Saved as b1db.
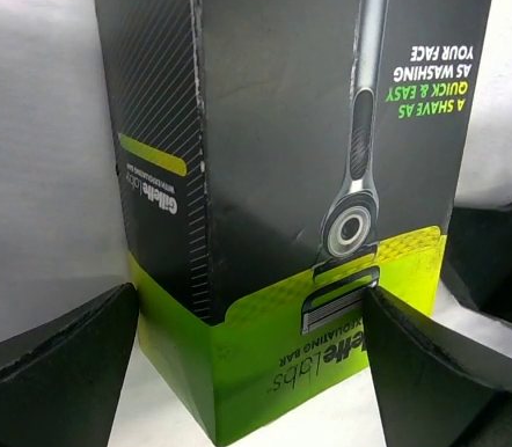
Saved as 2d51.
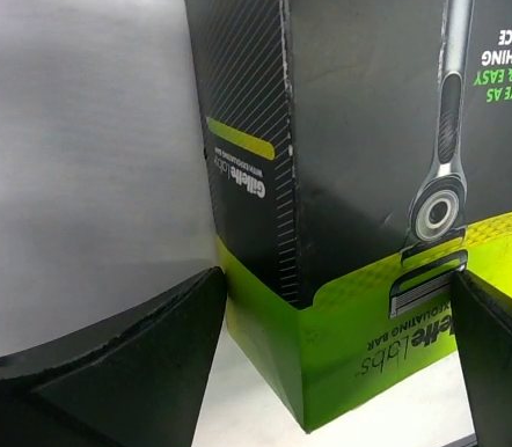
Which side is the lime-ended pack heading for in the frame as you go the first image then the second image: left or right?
right
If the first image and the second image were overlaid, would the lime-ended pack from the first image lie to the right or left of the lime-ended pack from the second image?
left
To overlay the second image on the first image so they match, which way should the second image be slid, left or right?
left
